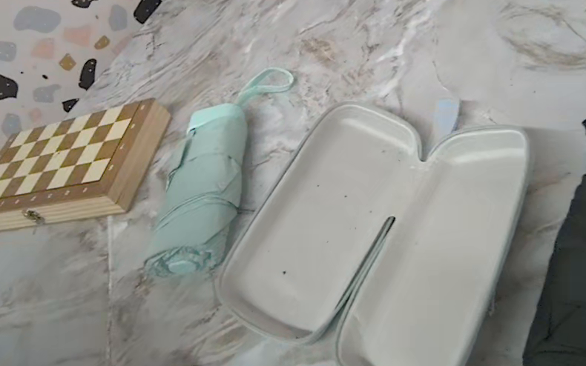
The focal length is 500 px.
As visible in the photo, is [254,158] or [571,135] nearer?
[571,135]

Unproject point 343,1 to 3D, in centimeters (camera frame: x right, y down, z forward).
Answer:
(5.9, -18.9, 54.9)

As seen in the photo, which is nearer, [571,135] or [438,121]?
[571,135]

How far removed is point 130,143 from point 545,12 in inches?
16.03

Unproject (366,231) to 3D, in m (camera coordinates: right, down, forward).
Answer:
(0.055, 0.032, 0.355)

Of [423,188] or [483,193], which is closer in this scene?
[483,193]

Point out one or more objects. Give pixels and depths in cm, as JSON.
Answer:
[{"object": "mint umbrella", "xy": [196, 199], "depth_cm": 40.9}]

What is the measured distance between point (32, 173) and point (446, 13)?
1.537 feet

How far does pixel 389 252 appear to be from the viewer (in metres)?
0.33

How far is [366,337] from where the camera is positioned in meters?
0.31

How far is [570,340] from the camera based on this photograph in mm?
215

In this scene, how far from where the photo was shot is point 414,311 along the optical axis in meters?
0.30

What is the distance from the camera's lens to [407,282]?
31.5 cm

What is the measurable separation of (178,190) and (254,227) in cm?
9.8

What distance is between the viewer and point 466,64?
0.40 metres

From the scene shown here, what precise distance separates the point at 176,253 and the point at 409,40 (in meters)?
0.27

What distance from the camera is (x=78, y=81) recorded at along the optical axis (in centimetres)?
80.8

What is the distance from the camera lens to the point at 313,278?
349mm
